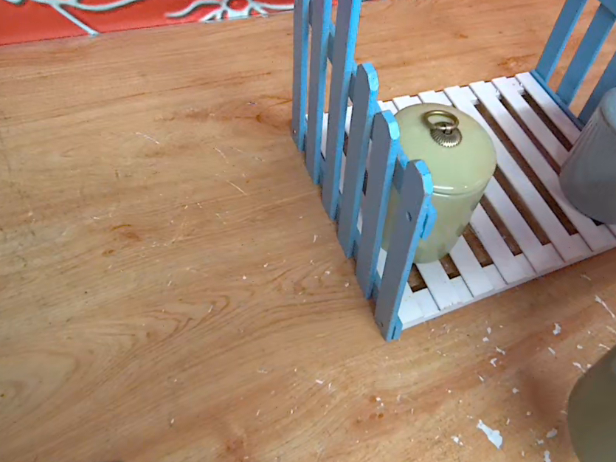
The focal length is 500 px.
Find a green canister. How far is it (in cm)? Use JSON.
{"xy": [446, 137], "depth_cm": 33.2}
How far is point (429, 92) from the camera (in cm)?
51.9
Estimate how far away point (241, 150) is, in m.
0.451
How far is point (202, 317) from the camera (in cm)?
35.3
